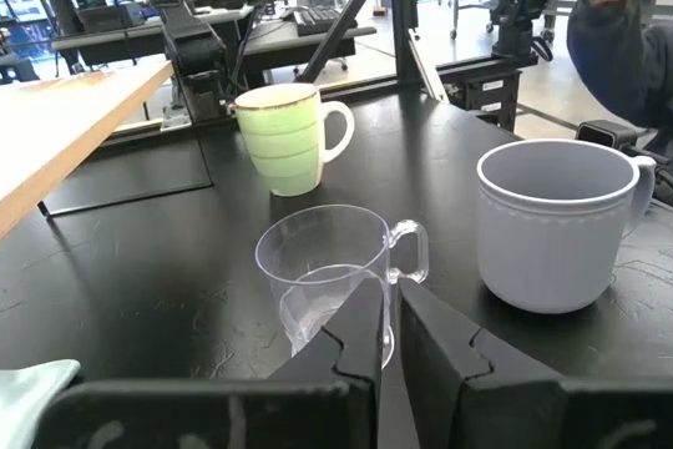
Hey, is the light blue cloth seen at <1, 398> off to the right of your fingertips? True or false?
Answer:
False
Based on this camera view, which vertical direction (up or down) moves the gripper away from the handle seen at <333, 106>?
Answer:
Down
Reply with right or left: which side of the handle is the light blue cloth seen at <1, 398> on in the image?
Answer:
Left
